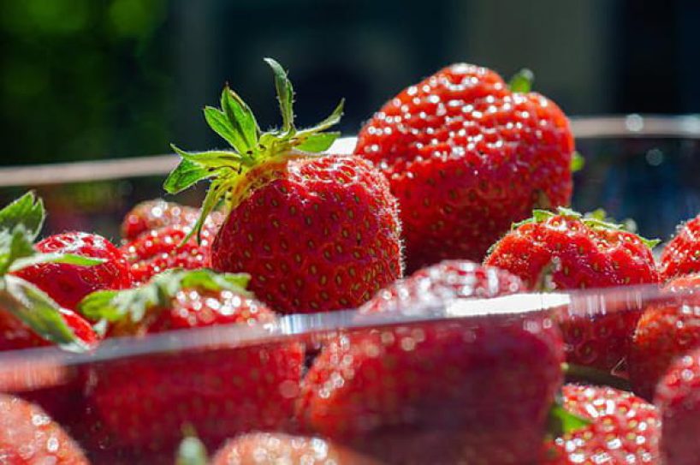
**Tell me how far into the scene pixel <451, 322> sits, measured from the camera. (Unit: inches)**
It's roughly 8.9 in from the lens.

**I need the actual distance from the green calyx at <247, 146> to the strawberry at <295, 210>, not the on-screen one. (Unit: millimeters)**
My estimate is 16 mm.

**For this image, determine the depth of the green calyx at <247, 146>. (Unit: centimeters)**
Roughly 31.2 cm.

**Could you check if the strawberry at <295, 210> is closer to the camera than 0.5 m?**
Yes.

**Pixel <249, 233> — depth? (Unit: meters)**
About 0.303 m.

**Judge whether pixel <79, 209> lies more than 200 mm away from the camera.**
Yes.

